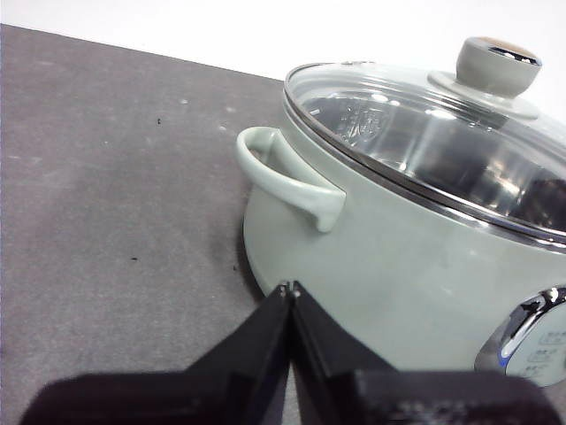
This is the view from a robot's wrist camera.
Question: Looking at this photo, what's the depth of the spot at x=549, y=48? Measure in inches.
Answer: About 33.0 in.

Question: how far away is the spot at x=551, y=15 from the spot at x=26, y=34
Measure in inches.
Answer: About 37.4 in.

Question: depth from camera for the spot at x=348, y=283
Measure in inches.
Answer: About 8.6 in.

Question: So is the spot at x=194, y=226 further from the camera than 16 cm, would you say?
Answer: Yes.

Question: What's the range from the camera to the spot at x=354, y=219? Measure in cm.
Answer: About 20.5 cm.

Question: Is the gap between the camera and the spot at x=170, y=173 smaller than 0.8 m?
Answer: Yes.

